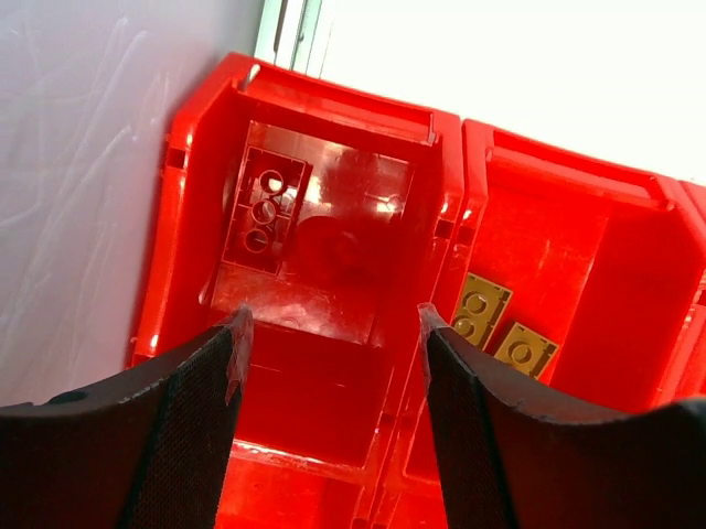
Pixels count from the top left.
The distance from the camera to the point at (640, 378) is 0.207 metres.
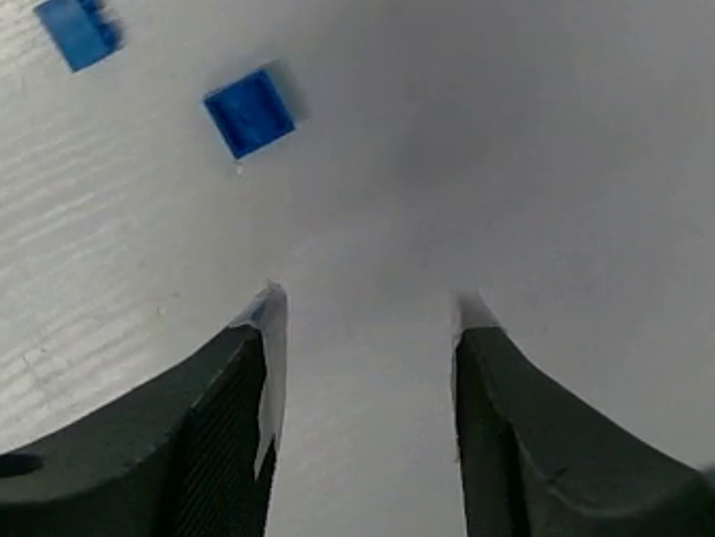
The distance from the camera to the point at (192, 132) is 0.198 metres.
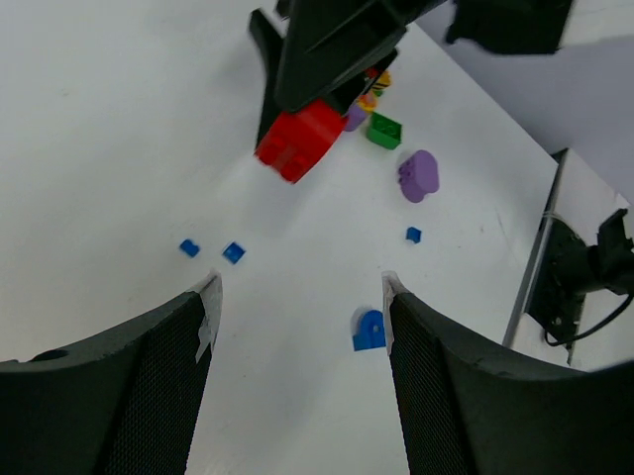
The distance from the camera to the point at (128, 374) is 0.079 metres.
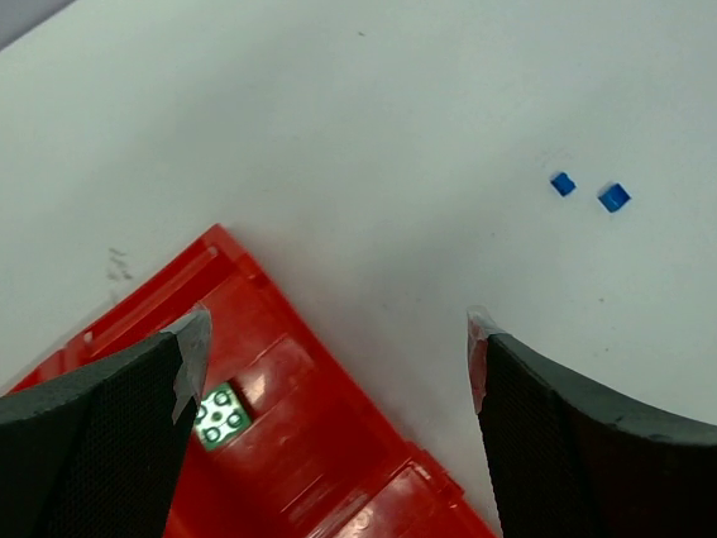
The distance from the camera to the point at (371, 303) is 0.352 metres.
